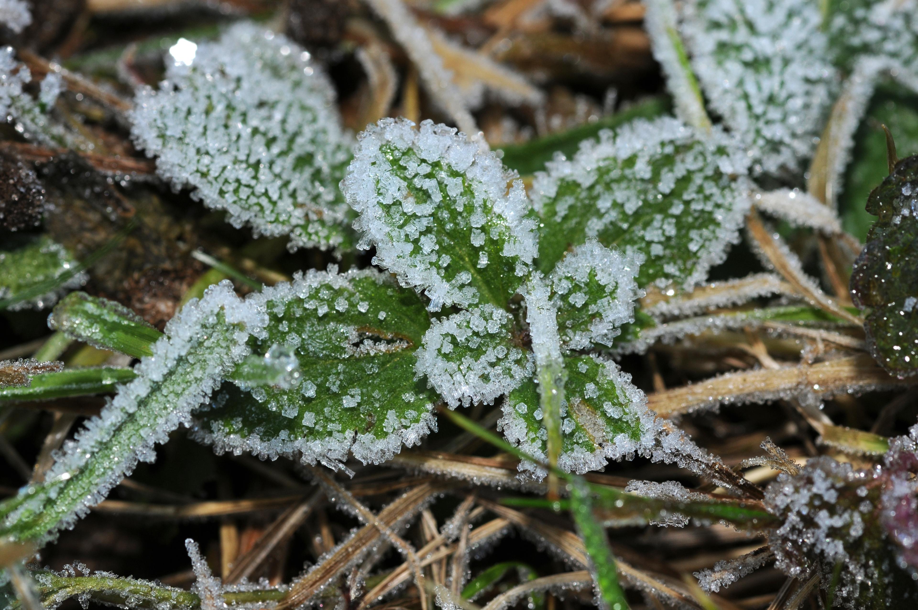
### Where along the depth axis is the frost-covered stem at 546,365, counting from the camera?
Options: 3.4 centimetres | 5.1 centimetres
5.1 centimetres

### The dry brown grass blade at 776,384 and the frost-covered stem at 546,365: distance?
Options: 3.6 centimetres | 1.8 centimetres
1.8 centimetres

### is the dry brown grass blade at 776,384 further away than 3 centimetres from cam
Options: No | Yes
Yes

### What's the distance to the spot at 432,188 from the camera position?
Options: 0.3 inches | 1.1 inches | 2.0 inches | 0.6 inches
2.0 inches

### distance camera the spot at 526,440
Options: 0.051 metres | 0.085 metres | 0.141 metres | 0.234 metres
0.051 metres

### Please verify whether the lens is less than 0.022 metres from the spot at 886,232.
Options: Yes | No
No

